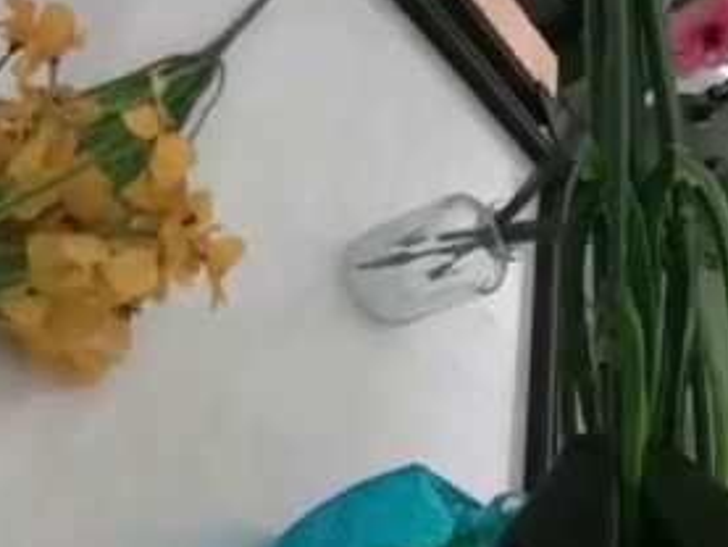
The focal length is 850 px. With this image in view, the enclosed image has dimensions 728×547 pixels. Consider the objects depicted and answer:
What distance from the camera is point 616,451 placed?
9.3cm

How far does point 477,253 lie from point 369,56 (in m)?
0.194

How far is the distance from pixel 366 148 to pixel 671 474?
49.1cm

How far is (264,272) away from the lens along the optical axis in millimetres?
459

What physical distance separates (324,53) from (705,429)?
19.29 inches

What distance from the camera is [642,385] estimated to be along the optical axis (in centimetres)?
10.1

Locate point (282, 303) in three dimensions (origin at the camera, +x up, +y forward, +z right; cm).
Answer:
(-1.6, 46.2, -4.0)

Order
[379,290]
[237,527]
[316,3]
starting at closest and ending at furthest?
[237,527], [379,290], [316,3]

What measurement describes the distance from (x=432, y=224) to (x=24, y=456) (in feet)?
0.782

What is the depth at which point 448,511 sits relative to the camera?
0.352 m

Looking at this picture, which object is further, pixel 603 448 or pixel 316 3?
pixel 316 3

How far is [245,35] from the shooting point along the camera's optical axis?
0.508m

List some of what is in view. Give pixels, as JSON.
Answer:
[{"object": "little clear glass vase", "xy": [424, 261]}]

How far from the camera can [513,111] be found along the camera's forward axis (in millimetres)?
727

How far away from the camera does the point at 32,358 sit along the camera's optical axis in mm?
348

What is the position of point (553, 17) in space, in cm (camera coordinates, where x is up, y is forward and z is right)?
(68.0, 223.7, 50.5)

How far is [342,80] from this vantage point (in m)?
0.568

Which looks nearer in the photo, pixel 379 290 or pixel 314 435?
pixel 314 435
